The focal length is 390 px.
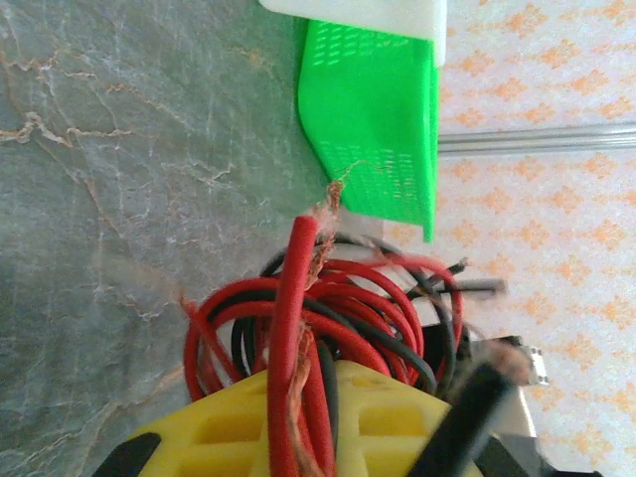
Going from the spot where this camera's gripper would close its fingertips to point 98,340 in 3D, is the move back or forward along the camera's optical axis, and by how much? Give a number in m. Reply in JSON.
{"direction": "forward", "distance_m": 0.034}

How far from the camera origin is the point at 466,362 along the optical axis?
0.643 ft

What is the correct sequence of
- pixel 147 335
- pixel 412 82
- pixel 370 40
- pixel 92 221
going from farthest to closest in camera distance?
pixel 370 40 > pixel 412 82 > pixel 147 335 > pixel 92 221

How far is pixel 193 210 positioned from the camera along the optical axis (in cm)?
17.5

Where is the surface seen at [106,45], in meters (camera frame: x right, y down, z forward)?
(-0.068, -0.064, 0.128)

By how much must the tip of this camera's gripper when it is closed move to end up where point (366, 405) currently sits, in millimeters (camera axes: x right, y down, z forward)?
(8, -5, -24)

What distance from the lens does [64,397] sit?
11.6cm

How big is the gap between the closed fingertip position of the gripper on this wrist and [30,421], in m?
0.081

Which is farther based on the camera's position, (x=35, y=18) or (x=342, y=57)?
(x=342, y=57)

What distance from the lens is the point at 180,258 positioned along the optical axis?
167 mm

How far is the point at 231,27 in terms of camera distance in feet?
0.664

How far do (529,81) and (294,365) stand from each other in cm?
77.2

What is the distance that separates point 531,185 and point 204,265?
2.545 feet

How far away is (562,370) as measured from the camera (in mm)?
658

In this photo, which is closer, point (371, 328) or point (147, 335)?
point (371, 328)

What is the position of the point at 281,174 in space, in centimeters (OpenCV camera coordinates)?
(-2.2, -4.5, 27.1)

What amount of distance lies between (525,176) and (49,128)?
0.848m

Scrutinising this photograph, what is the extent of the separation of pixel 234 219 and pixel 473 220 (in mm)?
683

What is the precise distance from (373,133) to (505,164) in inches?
25.48

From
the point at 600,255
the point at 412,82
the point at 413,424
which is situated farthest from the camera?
the point at 600,255

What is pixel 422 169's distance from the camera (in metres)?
0.264

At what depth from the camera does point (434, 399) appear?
7.2 cm

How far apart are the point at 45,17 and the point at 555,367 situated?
79.1cm

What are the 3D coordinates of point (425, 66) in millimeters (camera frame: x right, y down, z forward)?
(65, -100, 224)

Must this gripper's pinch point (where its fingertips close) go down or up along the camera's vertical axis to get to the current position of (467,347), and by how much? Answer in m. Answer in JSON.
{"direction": "down", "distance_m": 0.020}

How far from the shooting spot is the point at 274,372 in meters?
0.062
